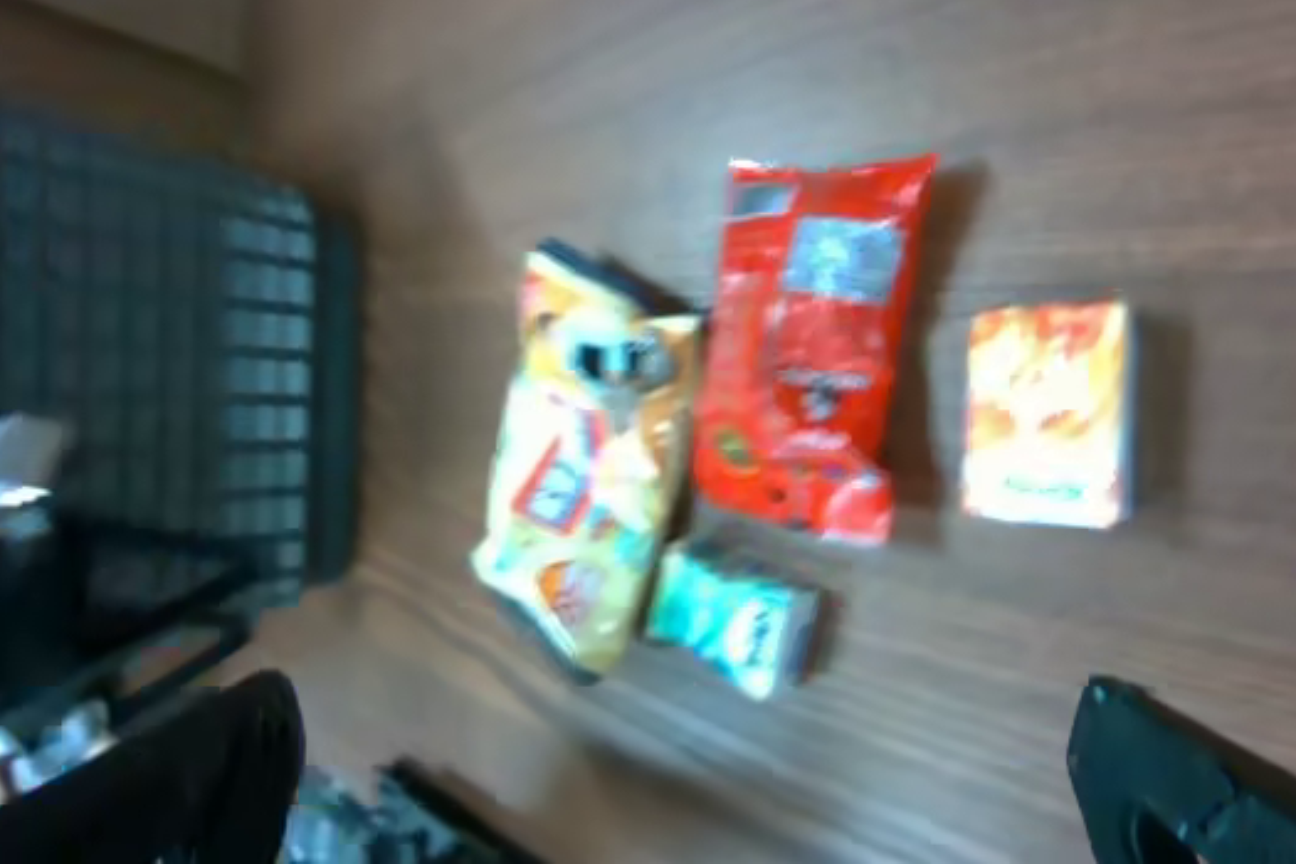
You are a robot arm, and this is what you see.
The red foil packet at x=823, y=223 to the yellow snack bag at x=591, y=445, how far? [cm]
18.2

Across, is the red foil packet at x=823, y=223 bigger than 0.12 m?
no

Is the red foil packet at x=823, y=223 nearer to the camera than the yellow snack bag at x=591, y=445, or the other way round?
red foil packet

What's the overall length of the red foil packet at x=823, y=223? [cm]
15.0

